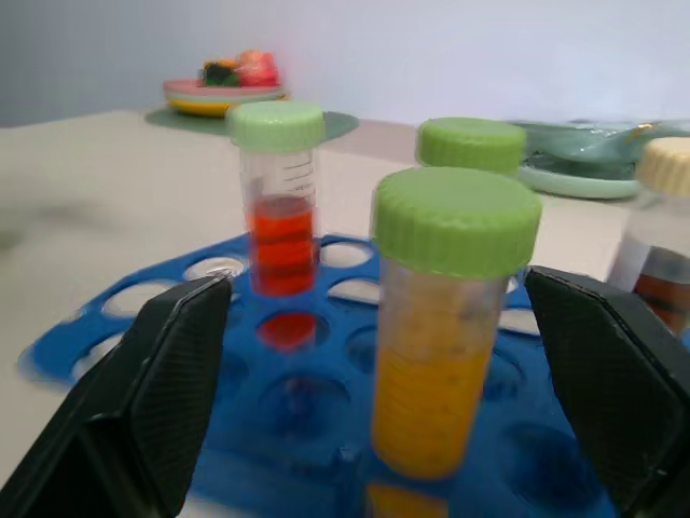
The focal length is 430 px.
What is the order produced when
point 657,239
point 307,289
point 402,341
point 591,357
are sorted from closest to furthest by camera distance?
point 591,357 → point 402,341 → point 657,239 → point 307,289

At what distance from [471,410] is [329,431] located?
0.137 ft

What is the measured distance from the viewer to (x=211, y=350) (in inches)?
3.31

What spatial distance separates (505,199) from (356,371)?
3.21 inches

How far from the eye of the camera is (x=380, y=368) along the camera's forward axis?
0.369ft

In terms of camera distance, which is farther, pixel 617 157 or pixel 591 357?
pixel 617 157

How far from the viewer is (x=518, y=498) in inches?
4.23

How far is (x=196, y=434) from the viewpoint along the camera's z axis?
74mm

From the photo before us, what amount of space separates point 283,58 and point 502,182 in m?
0.732

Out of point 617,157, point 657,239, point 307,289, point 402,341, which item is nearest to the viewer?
point 402,341

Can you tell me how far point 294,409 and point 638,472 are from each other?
0.092 meters

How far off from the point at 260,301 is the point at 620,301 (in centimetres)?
13.6

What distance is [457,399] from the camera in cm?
10.3

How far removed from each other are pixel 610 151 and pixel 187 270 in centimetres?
41.4

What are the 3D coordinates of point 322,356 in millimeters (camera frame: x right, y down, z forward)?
(-6, 36, 150)

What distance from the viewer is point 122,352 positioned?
6.3 centimetres

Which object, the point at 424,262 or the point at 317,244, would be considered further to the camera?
the point at 317,244

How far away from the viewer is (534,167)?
1.462ft

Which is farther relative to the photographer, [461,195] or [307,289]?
[307,289]

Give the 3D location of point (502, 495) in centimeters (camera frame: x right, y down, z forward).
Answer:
(4.2, 6.2, 10.8)

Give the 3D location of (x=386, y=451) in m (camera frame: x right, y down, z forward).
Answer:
(0.013, 0.054, 0.116)

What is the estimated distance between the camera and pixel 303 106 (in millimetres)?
166

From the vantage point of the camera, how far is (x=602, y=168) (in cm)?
42.8
